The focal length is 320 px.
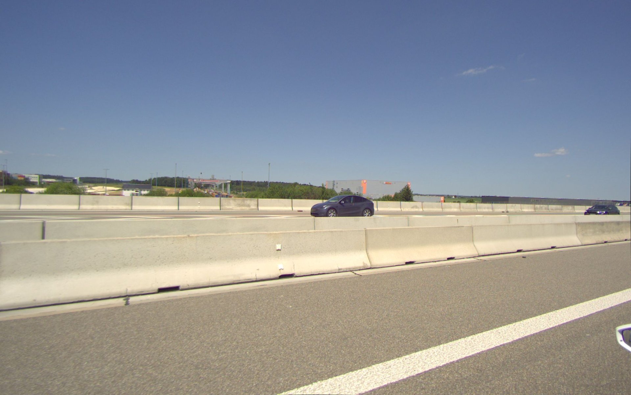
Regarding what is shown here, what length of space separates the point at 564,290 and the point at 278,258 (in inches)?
196

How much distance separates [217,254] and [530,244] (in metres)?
9.77

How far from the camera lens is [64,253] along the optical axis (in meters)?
4.51

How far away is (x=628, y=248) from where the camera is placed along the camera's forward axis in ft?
35.4

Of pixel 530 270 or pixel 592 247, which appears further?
pixel 592 247

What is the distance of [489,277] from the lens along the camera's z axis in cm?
628

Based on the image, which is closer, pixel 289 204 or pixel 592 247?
pixel 592 247

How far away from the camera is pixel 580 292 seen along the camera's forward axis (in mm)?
5400

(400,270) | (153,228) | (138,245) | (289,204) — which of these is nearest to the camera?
(138,245)

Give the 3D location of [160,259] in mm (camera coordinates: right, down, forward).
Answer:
(-2481, 899, 5096)

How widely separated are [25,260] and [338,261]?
4.94m

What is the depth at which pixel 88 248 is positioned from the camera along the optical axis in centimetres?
462

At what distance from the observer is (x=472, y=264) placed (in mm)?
7415

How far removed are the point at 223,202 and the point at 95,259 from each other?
2572 cm

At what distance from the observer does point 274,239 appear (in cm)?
608

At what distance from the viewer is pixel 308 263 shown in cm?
633

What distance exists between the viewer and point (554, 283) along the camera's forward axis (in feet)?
19.4

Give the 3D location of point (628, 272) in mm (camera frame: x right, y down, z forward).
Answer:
(6766, 1515, 7058)

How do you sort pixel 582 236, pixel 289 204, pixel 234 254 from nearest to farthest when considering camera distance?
pixel 234 254 → pixel 582 236 → pixel 289 204

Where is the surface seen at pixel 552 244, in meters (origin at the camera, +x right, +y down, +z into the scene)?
(7.99, 1.44, 11.01)

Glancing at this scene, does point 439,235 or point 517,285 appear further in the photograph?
point 439,235

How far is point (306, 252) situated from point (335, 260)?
65 centimetres

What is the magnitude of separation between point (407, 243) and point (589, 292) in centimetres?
341
